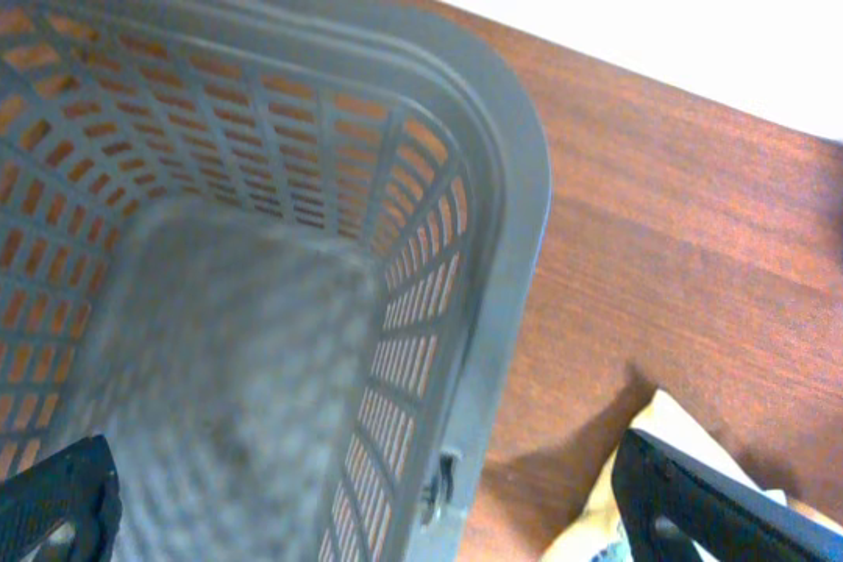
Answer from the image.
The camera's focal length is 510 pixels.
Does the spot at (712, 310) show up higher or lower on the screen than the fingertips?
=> higher
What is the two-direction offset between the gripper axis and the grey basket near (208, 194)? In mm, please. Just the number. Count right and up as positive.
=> [-133, -47]
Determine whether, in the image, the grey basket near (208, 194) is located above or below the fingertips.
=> above
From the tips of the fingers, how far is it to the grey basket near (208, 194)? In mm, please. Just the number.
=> 368
